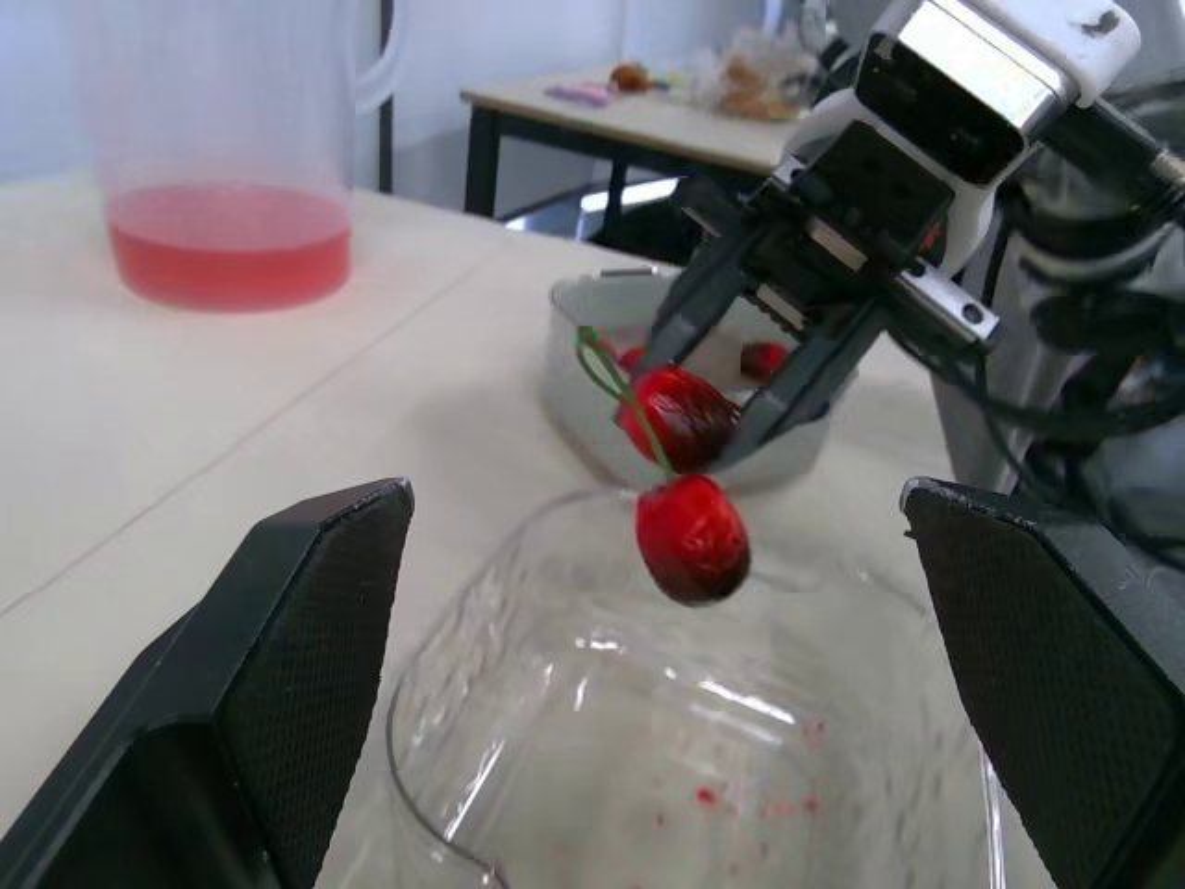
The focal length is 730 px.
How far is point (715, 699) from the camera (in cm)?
29.4
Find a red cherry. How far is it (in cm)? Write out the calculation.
Location: (693, 538)
Opposite edges: (666, 485), (720, 599)
Size in pixels = sqrt((720 - 666)**2 + (599 - 485)**2) = 126 px
Real size ~ 2.7 cm
Depth = focal length * real size / size in pixels = 730 * 2.7 / 126 = 15.6 cm
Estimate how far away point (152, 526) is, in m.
0.323
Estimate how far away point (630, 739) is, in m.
0.272
